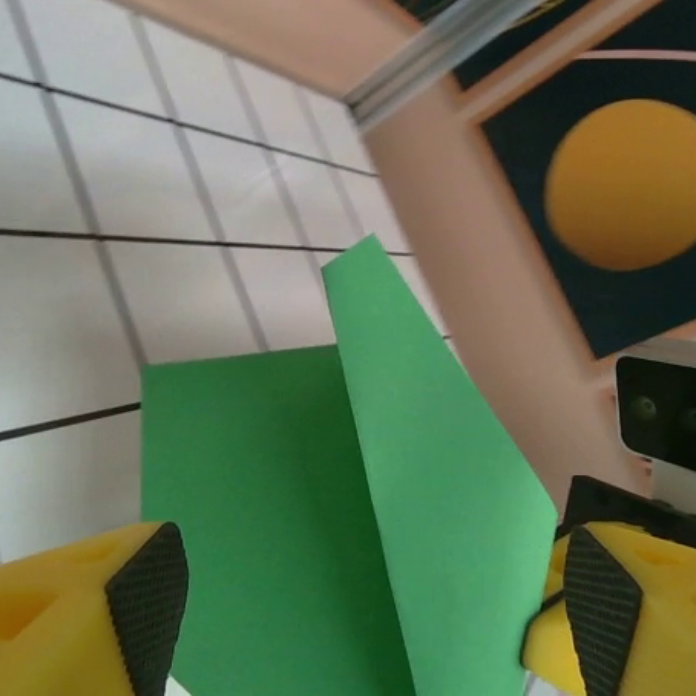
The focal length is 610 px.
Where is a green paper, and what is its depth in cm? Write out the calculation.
Position in the image: (466, 518)
Endpoints: (368, 483), (517, 449)
Apparent span = √((517 - 368)² + (483 - 449)²) = 153 px
True span ≈ 4.2 cm
Distance = focal length · true span / apparent span = 610 · 4.2 / 153 = 16.7 cm
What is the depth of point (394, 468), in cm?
16.3
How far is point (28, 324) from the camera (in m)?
0.28
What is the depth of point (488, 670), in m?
0.17
